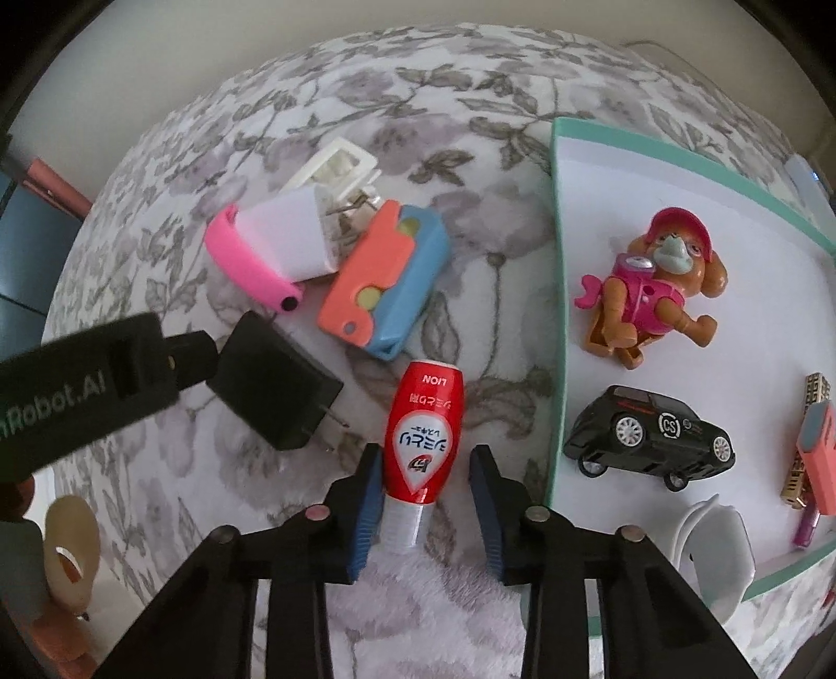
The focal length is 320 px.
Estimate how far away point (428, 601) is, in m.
0.115
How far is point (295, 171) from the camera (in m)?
0.180
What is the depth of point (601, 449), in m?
0.092
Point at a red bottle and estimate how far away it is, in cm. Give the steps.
Position in the image: (428, 406)
Opposite edges: (384, 452), (452, 463)
Span in pixels = √((452 - 384)² + (463 - 452)²) = 69 px
Physical span ≈ 2.5 cm
Distance from the camera = focal length × physical span / span in pixels = 320 × 2.5 / 69 = 11.6 cm
